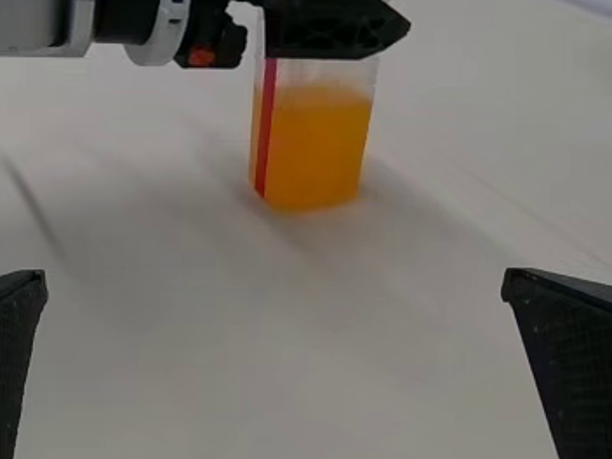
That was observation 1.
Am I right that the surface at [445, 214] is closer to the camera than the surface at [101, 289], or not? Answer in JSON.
{"result": false}

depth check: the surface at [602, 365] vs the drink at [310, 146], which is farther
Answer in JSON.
{"result": "drink at [310, 146]"}

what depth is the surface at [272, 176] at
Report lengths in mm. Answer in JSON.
{"result_mm": 369}

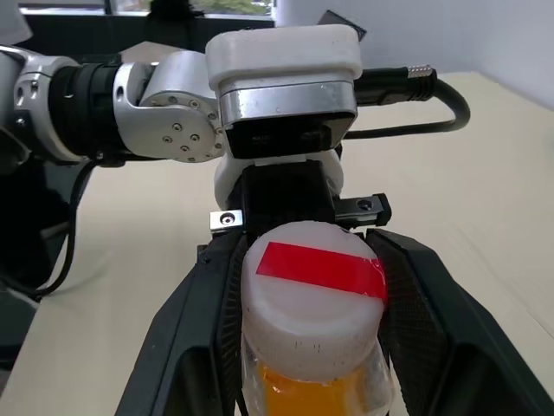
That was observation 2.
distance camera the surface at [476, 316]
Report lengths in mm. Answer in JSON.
{"result_mm": 63}

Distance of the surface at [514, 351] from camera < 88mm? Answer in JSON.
{"result": true}

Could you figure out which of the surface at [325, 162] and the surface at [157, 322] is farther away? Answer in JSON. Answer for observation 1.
{"result": "surface at [325, 162]"}

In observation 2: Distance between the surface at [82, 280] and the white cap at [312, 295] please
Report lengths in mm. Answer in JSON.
{"result_mm": 266}

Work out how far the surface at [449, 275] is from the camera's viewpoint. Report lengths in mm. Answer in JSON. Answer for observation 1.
{"result_mm": 338}

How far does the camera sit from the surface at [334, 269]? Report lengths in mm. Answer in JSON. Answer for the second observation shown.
{"result_mm": 84}

